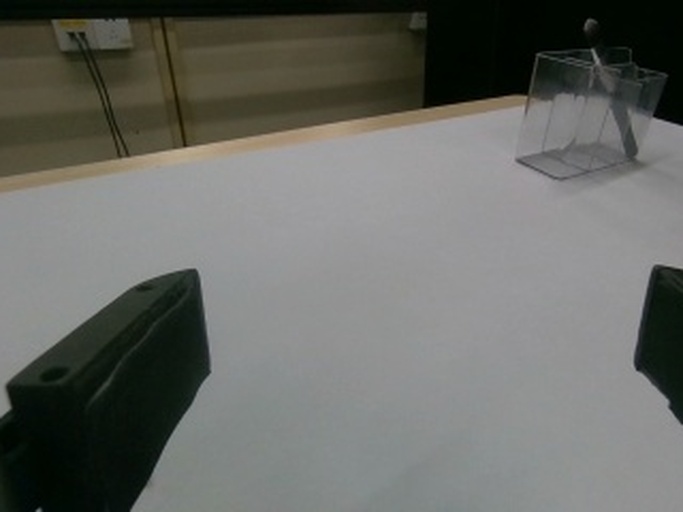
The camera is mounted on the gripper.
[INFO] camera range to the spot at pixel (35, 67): 122.0 centimetres
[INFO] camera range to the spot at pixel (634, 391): 21.3 centimetres
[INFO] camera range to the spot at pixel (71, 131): 132.6 centimetres
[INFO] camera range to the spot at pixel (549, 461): 18.4 centimetres
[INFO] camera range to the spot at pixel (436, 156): 44.8 centimetres
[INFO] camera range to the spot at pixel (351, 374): 22.4 centimetres
